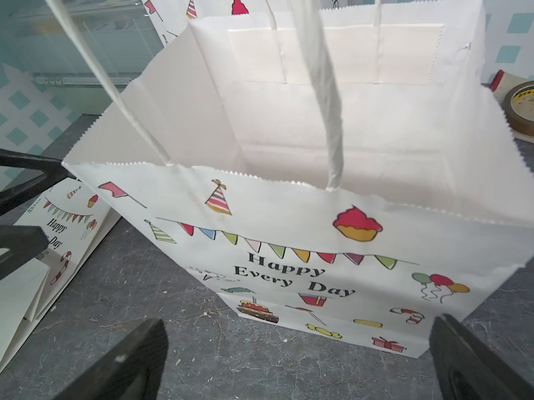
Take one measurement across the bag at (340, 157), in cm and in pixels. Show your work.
Physical size ≈ 26.1 cm
Opposite edges: (219, 17), (473, 309)
Size in pixels = √((473 - 219)² + (309 - 17)²) = 387 px
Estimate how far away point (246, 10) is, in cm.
26.4
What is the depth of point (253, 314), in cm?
32.1
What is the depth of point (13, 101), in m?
0.62
